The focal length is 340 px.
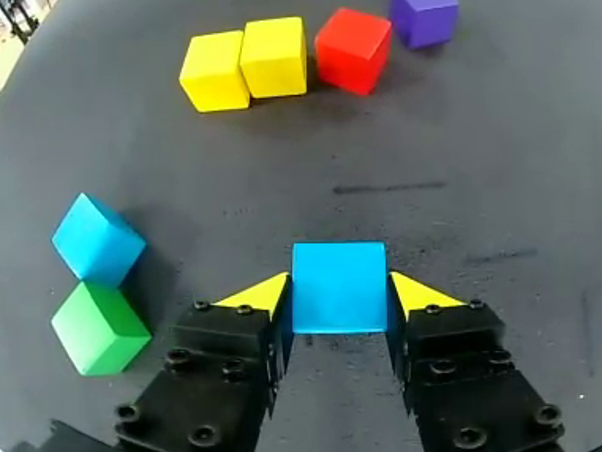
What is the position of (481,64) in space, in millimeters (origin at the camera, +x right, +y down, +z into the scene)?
(106, -93, 159)

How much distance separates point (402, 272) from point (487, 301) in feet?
0.133

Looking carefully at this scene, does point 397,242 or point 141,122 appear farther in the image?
point 141,122

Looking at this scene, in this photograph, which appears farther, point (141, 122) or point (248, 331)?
point (141, 122)

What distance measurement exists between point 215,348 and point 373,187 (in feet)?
0.336

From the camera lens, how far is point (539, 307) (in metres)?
0.121

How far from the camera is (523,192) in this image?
136mm

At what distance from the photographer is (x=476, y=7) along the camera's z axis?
173 mm

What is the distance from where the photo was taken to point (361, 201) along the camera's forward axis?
147 millimetres

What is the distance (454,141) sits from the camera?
0.149m

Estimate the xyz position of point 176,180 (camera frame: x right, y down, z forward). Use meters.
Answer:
(-0.064, -0.020, 0.162)

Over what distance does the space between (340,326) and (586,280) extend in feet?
0.415

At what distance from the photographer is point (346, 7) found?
18.5cm

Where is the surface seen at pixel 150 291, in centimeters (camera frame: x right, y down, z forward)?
(-7.2, 3.4, 14.8)

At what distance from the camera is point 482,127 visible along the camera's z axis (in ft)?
0.488

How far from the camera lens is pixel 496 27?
16.6 cm

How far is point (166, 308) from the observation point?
5.69 inches

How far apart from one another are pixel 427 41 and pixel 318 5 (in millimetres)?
79

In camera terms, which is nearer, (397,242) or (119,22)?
(397,242)

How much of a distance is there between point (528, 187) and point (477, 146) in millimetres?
34

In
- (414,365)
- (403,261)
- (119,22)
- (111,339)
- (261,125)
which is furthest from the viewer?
(119,22)

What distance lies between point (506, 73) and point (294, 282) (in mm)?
170

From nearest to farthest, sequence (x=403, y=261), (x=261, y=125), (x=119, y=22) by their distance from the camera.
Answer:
1. (x=403, y=261)
2. (x=261, y=125)
3. (x=119, y=22)
